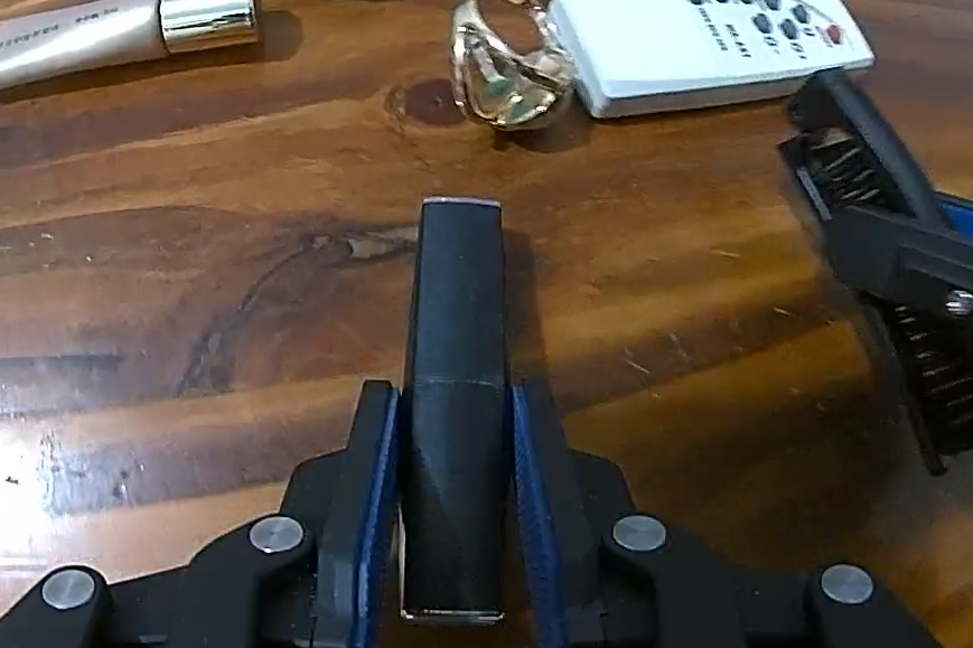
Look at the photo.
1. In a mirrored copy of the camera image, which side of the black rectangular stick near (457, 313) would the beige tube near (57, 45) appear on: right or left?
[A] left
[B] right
[B]
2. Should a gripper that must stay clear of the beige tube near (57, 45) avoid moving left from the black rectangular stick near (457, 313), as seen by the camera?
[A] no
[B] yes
[B]
